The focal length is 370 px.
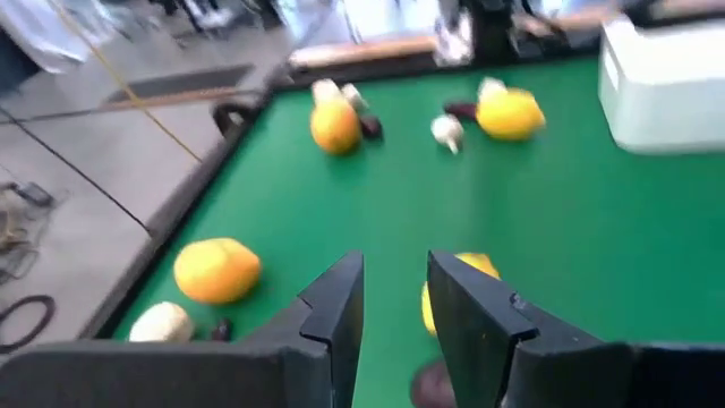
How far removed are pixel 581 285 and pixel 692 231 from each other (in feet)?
0.331

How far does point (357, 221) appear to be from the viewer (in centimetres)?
37.9

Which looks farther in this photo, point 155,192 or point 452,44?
point 155,192

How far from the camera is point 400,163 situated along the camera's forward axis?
42.7 centimetres

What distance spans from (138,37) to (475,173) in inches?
225.93

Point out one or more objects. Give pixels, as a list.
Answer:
- yellow fruit (478, 263)

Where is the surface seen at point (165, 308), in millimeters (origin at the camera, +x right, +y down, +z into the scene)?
(-168, 85, 307)

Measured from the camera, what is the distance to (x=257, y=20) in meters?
3.953

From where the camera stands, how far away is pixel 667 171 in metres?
0.330

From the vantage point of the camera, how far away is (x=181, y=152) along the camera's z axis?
237.7 cm

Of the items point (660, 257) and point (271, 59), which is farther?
point (271, 59)

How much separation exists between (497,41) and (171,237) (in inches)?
19.57

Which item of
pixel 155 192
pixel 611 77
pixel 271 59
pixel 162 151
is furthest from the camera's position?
pixel 271 59

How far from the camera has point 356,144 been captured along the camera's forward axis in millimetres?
475

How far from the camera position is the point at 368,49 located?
2.123ft

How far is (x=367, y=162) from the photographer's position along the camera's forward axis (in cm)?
44.4

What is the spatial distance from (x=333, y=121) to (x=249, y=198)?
0.454 feet

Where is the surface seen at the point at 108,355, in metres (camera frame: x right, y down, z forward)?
(-0.024, 0.014, 0.035)
